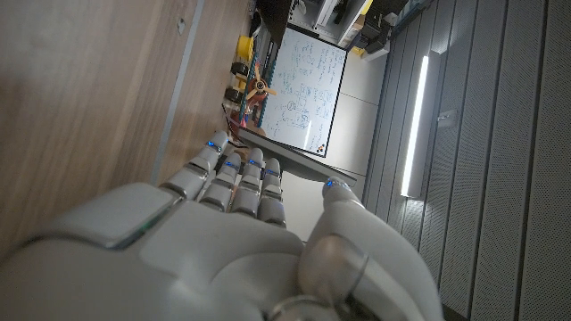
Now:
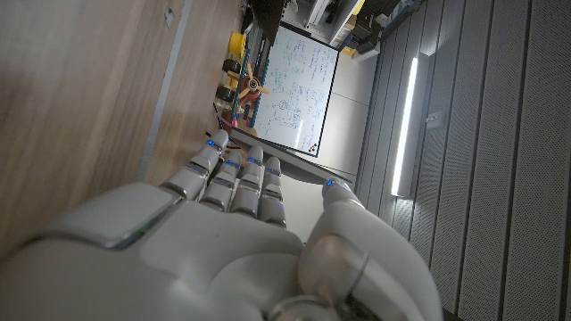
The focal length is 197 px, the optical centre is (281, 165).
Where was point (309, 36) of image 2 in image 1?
[316, 37]
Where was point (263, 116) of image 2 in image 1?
[271, 117]
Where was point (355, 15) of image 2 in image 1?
[363, 15]
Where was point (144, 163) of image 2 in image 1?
[158, 156]
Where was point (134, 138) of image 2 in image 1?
[150, 133]
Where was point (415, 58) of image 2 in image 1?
[425, 56]
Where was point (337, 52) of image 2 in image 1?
[345, 52]
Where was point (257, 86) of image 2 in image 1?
[264, 88]
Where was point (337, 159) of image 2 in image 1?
[346, 159]
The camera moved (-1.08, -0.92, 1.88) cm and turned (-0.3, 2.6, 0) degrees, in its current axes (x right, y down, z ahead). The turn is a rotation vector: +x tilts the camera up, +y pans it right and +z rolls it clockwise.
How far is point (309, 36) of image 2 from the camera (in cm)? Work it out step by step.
Match in image 1: (316, 37)
Lens distortion: small, but non-square pixels can throw off triangulation
Depth ≈ 219.6 cm
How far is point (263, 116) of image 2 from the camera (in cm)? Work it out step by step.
Match in image 1: (271, 117)
Lens distortion: small
Corrected for the turn = (271, 117) rotated by (0.3, -2.6, 0) degrees = (262, 116)
Parallax in x = 262 - 263 = -1 px, too small to triangulate
Depth ≈ 201.6 cm
